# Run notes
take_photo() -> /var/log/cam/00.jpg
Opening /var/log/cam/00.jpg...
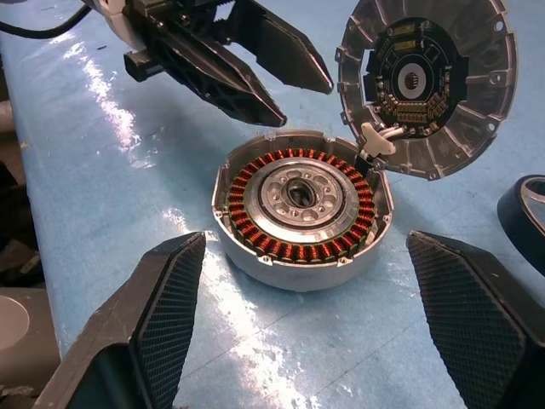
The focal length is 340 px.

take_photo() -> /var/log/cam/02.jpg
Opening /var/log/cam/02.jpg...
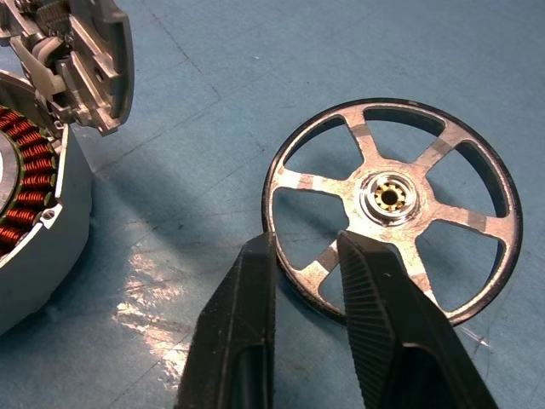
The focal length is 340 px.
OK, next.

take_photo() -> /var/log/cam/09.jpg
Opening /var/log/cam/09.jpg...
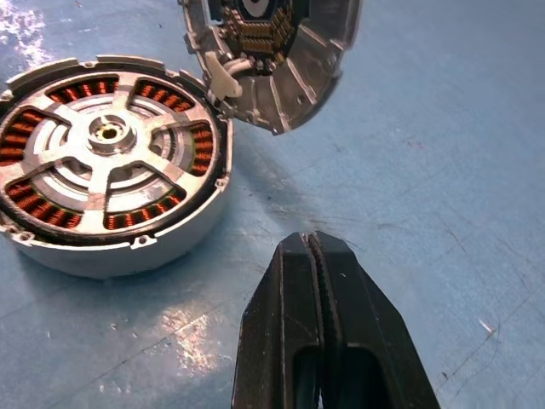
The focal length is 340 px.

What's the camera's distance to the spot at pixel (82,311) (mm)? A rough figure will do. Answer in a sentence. The camera sees the spot at pixel (82,311) at a depth of 133 millimeters.
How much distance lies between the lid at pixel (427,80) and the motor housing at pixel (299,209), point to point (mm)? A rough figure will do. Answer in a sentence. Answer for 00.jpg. In the real scene, the lid at pixel (427,80) and the motor housing at pixel (299,209) are separated by 80 millimeters, point to point.
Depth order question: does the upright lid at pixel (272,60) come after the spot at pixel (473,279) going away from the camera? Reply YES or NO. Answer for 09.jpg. NO
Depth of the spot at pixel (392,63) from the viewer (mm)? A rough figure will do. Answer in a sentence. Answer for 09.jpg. The image puts the spot at pixel (392,63) at a depth of 258 millimeters.
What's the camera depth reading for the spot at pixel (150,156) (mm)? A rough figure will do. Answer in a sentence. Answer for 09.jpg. From the lens, the spot at pixel (150,156) is about 126 millimeters away.
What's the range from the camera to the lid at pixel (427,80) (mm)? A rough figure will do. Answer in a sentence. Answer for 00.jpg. Seen from the camera, the lid at pixel (427,80) lies at a depth of 143 millimeters.
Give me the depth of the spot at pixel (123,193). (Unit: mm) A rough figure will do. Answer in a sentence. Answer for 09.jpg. The z-distance from the camera to the spot at pixel (123,193) is 121 millimeters.
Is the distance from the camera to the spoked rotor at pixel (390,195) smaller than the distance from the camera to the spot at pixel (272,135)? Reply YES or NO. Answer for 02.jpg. YES
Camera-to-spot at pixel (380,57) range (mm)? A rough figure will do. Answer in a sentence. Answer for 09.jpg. The z-distance from the camera to the spot at pixel (380,57) is 259 millimeters.
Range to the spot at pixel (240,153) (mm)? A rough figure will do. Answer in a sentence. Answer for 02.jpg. Seen from the camera, the spot at pixel (240,153) lies at a depth of 148 millimeters.
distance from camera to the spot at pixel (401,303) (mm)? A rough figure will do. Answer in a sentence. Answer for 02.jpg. Measured from the camera, the spot at pixel (401,303) is 66 millimeters away.
